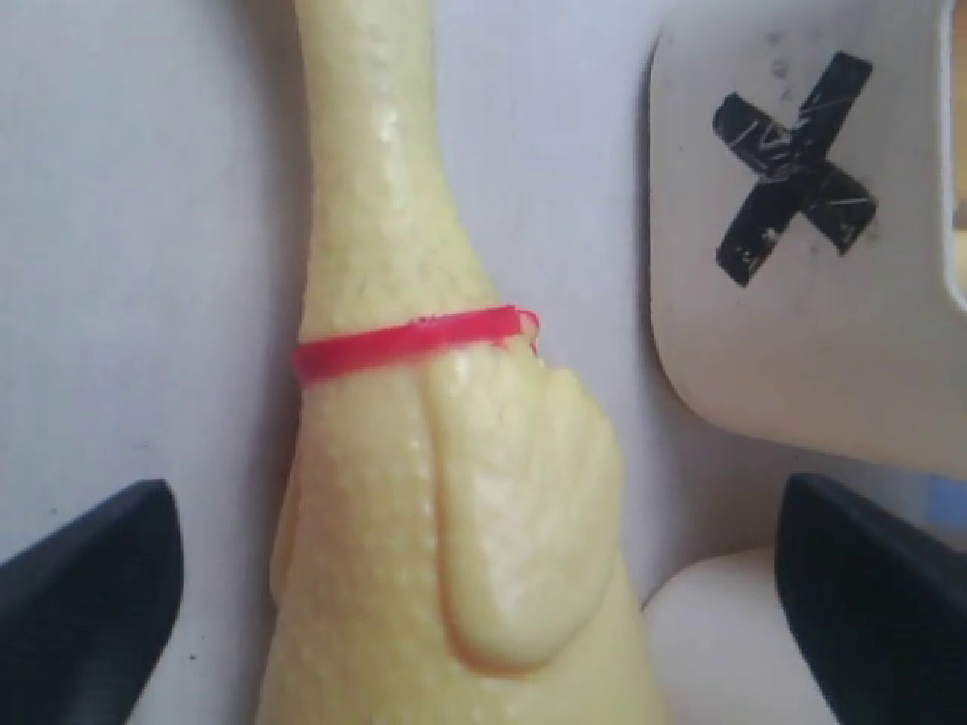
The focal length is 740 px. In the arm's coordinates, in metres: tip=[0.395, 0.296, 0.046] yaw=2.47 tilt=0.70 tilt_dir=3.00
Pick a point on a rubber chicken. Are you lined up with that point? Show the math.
Rubber chicken: pixel (451, 588)
Where the gripper would land if lowered straight down: (477, 527)
Error right in the picture ≈ -0.007 m
Error up in the picture ≈ -0.007 m
Picture right, in the arm's axes = (cos(yaw), sin(yaw)) = (cos(2.47), sin(2.47)) = (-0.783, 0.622)
Picture up, in the arm's axes = (-sin(yaw), cos(yaw)) = (-0.622, -0.783)
Move = error right × picture right + error up × picture up = -0.007 × (-0.783, 0.622) + (-0.007) × (-0.622, -0.783) = (0.010, 0.001) m
New position = tip + move = (0.395, 0.296) + (0.010, 0.001) = (0.405, 0.297) m
Length of the move = √(0.010² + 0.001²) = 0.010 m
Lined up (within 0.02 m)? 0.010 < 0.02, so yes
